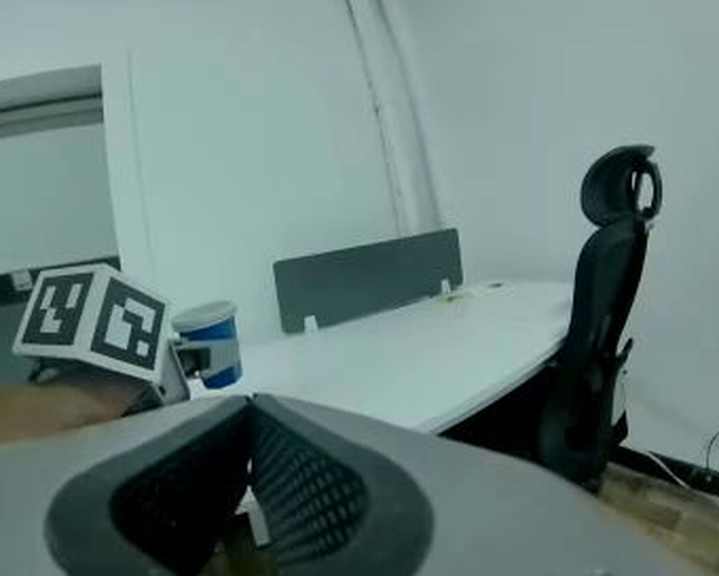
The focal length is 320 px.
**Question:** Of the two, the cups seen at <208, 329> and the point at <343, 11>, which one is farther back?
**Answer:** the point at <343, 11>

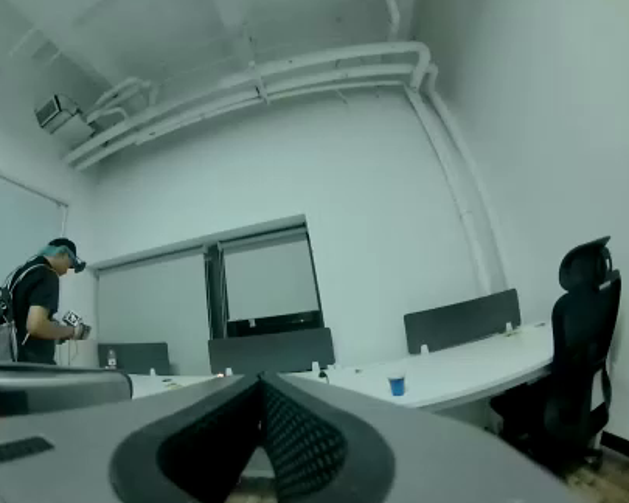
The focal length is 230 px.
**Question:** Of the two, the point at <244, 294> and the point at <448, 370>, which one is farther back?
**Answer:** the point at <244, 294>

